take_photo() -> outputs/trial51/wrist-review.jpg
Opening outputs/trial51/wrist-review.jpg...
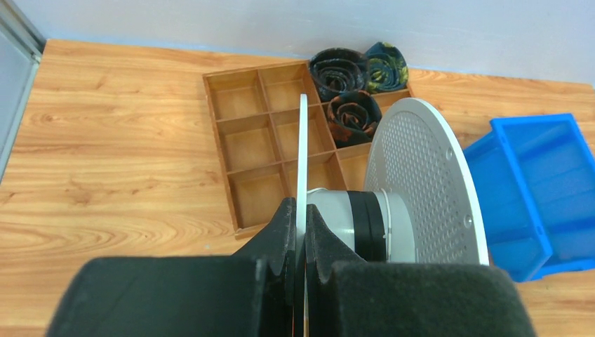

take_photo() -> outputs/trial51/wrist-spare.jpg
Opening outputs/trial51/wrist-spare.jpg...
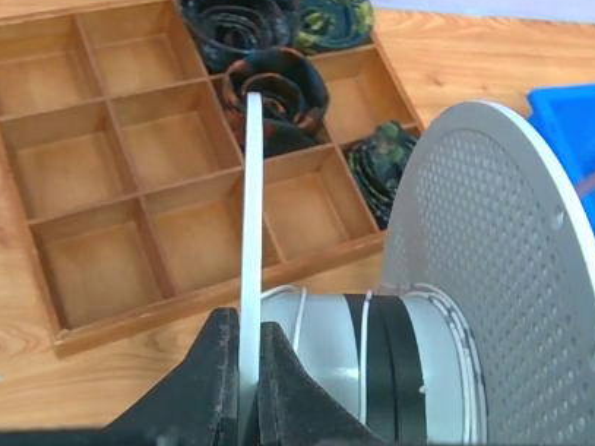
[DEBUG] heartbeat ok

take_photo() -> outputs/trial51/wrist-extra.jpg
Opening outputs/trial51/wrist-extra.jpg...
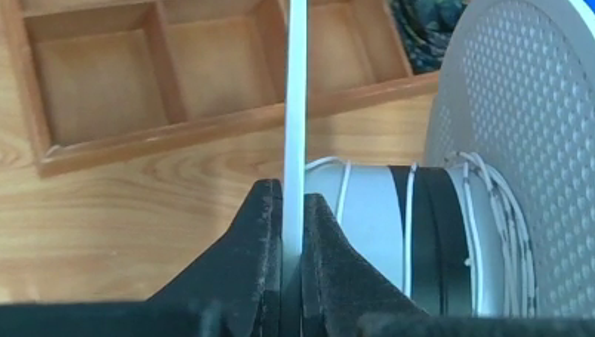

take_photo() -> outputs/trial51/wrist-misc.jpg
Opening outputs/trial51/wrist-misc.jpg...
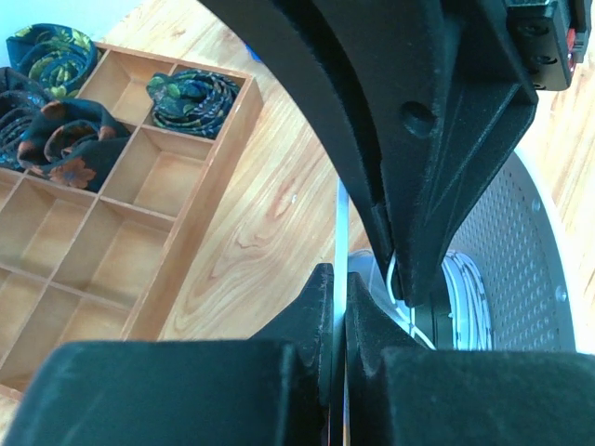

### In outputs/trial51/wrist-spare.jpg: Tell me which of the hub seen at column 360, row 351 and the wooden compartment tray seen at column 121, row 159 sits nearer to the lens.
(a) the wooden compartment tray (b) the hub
b

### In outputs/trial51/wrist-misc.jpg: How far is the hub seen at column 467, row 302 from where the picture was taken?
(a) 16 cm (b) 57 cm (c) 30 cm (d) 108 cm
a

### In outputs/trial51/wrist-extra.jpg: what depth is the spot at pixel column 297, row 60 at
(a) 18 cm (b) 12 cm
b

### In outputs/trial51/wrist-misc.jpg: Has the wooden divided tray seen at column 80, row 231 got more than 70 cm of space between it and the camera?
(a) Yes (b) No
b

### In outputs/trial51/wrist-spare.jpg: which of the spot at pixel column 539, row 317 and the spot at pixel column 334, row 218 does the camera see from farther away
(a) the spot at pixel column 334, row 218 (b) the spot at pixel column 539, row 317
a

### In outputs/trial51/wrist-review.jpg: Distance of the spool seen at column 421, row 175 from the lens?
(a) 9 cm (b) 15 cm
b

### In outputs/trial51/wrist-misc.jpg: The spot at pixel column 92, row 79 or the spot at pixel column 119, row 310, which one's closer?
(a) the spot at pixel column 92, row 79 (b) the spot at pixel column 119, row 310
b

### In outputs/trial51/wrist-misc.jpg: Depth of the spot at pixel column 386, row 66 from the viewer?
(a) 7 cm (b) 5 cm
a

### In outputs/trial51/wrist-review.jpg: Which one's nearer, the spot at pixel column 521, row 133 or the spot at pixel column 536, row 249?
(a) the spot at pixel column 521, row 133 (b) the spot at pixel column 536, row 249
b

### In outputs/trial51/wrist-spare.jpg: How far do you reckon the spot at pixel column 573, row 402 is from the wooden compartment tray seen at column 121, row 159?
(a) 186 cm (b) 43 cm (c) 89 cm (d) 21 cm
b

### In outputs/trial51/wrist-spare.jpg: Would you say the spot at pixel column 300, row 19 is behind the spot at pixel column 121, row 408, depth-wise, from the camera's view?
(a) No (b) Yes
b

